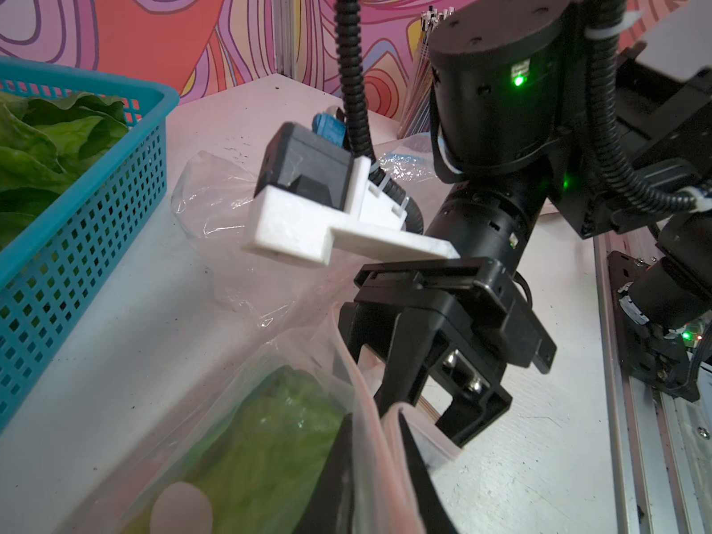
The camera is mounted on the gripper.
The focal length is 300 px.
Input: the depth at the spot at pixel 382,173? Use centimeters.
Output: 13.9 centimeters
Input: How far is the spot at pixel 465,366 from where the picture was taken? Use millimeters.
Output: 130 millimeters
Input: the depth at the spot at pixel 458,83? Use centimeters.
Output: 13.0 centimeters
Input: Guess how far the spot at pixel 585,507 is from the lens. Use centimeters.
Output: 22.0 centimeters
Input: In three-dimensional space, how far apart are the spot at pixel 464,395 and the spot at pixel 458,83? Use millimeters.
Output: 134 millimeters
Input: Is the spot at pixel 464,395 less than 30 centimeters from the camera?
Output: Yep
